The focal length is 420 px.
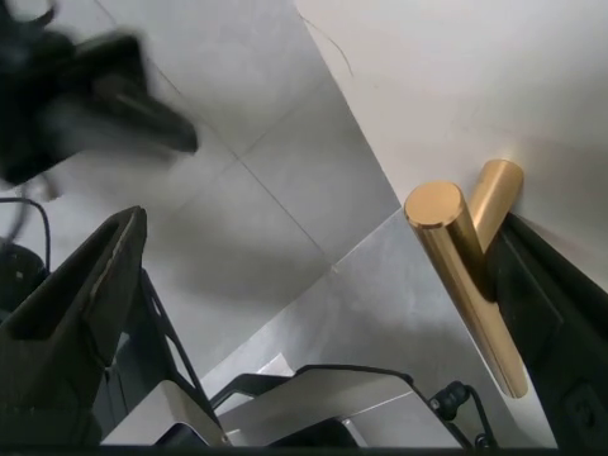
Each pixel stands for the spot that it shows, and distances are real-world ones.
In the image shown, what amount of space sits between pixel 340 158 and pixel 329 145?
39 millimetres

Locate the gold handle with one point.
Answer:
[466, 285]

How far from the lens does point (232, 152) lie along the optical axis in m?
0.648

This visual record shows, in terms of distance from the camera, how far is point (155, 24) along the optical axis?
0.499 meters

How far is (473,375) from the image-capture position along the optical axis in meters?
0.713

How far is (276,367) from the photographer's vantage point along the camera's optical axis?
0.899 metres

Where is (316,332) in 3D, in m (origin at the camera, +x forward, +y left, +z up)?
(0.886, -0.023, -0.223)

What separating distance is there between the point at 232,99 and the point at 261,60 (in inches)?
2.70

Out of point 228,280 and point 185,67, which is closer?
point 185,67

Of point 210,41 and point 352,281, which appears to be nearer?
point 210,41

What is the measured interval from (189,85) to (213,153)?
113mm

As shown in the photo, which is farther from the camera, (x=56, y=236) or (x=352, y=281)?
(x=352, y=281)

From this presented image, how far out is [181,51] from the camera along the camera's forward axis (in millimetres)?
531

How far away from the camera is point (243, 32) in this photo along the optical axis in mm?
547

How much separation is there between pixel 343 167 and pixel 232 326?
1.383ft

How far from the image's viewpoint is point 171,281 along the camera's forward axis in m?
0.757

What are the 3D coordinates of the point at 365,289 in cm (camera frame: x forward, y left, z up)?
(88.4, -12.7, -13.0)

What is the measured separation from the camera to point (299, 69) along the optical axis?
610 mm
